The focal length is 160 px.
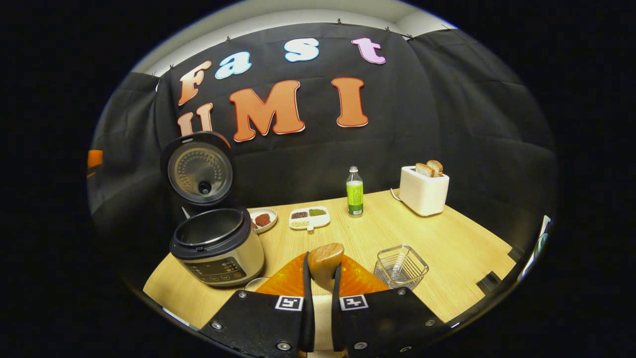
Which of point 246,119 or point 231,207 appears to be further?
point 246,119

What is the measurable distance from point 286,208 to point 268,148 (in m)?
0.342

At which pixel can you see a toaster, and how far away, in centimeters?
(423, 190), 44.1 centimeters

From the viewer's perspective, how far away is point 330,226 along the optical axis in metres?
0.532

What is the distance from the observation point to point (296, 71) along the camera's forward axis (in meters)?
0.592

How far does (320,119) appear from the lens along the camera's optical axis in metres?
0.689

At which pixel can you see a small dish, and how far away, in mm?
(262, 219), 610 mm

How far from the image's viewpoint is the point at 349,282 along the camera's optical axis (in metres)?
0.082

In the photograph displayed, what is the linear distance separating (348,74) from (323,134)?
392 mm

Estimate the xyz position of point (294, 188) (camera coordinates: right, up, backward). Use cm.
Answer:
(-13.2, -3.0, -79.4)

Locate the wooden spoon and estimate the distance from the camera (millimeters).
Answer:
(324, 263), 102 millimeters

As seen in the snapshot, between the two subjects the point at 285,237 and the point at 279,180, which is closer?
the point at 285,237

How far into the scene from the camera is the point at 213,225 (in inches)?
14.37

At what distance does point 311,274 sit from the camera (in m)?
0.103

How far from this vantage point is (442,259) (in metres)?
0.252

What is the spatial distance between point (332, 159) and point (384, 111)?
0.404 metres

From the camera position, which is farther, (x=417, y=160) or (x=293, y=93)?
(x=417, y=160)

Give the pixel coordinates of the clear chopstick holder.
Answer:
(400, 267)

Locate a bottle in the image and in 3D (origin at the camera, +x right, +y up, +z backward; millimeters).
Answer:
[354,192], at (119, -36, -536)

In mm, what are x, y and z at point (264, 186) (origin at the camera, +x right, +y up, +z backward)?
(-293, -22, -783)

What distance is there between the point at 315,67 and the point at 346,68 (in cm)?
15.5

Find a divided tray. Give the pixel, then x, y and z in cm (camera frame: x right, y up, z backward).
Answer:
[309, 218], at (-4.3, -15.5, -59.8)

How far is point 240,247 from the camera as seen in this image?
26.2 cm
